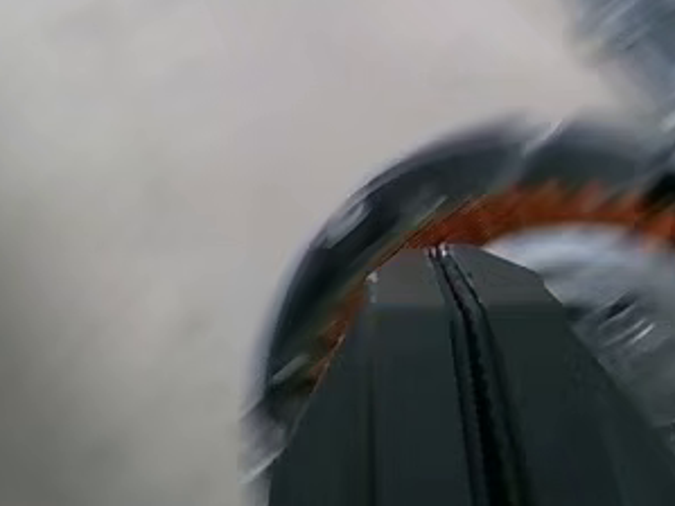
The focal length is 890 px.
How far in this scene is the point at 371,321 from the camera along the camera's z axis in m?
0.08

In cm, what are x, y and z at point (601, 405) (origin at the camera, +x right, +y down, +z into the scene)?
(2.0, 1.2, 6.9)

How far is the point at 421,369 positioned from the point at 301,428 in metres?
0.01

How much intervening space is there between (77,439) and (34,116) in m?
0.06

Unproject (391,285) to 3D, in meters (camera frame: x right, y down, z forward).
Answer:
(0.005, 0.003, 0.083)

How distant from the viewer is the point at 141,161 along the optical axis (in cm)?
16.2

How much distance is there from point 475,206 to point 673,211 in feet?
0.10

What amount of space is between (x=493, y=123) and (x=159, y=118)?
0.06 meters

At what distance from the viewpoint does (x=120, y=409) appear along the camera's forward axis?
0.473 feet

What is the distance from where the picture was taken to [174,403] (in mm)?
145

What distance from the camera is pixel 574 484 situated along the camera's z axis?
6.2cm

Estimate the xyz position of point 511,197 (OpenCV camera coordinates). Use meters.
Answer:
(0.027, -0.009, 0.139)

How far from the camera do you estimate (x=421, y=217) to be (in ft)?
0.44

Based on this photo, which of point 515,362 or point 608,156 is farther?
point 608,156

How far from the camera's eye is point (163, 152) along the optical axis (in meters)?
0.16

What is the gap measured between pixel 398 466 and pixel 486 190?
0.08 meters

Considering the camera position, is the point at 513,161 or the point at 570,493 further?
the point at 513,161

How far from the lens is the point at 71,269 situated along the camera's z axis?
153 millimetres

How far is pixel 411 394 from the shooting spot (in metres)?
0.07

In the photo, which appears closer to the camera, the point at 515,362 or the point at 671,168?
the point at 515,362
